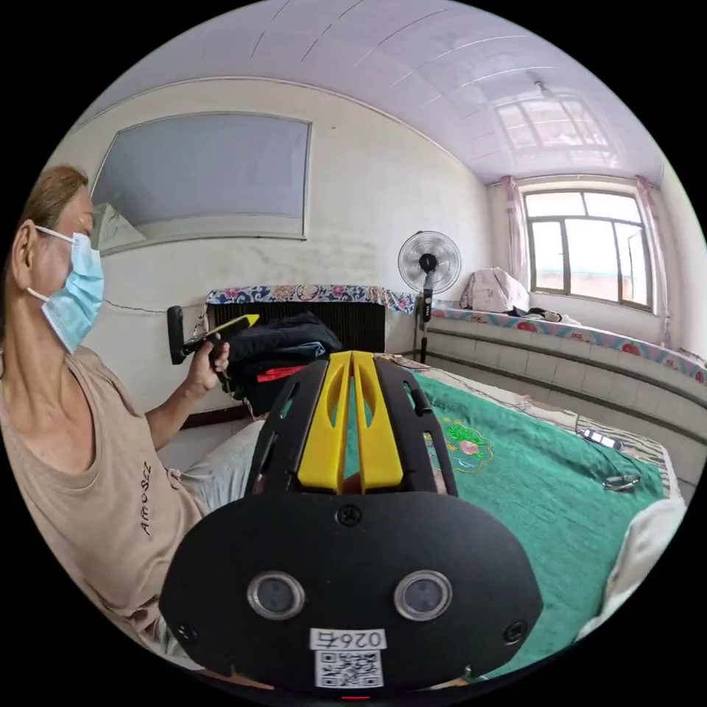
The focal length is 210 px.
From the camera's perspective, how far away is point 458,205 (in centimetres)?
189.5

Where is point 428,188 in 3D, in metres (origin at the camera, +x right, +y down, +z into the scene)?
(0.763, -1.754, 1.642)

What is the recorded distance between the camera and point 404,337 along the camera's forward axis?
1801 millimetres

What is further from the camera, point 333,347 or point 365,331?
point 365,331

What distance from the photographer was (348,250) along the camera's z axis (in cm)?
140.4

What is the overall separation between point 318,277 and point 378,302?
47.4 cm

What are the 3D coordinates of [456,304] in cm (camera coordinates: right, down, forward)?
(118.1, -61.6, 219.5)

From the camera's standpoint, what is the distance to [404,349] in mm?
1829

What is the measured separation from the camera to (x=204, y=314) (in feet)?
3.124

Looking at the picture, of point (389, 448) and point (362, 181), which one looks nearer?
point (389, 448)

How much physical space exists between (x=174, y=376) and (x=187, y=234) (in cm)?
87.4

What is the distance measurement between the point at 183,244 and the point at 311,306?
919mm

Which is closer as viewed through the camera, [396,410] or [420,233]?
[396,410]

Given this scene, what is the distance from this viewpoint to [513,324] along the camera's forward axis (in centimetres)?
112.8

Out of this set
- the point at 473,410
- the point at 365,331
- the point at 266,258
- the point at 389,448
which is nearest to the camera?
the point at 389,448

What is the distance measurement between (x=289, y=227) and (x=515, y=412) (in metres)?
1.546

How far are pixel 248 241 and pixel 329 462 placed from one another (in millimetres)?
1414

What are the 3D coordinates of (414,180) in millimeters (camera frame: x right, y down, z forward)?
(583, -1729, 1541)

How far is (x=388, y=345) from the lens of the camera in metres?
1.703

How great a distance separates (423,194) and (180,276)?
7.161 ft

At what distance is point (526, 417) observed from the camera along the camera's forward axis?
1.781ft

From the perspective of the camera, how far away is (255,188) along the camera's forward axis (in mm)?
963

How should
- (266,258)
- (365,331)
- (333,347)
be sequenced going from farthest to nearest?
(365,331) → (266,258) → (333,347)
